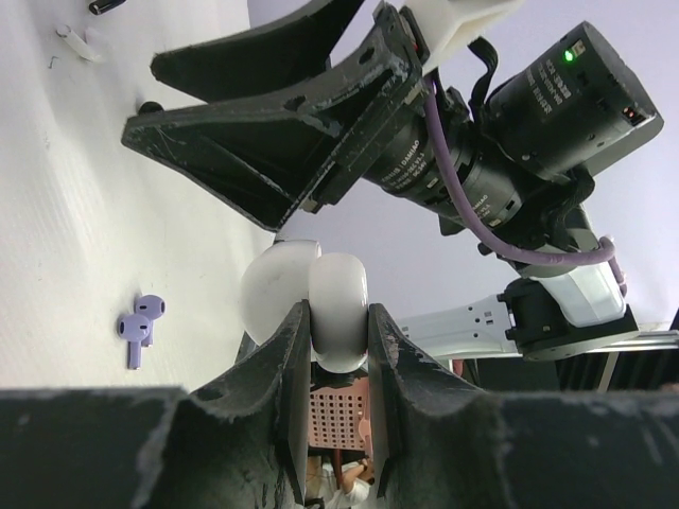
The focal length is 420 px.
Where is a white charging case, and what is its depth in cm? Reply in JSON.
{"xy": [337, 284], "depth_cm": 13.3}
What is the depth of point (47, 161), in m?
0.175
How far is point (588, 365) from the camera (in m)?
2.678
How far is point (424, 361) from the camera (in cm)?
9.1
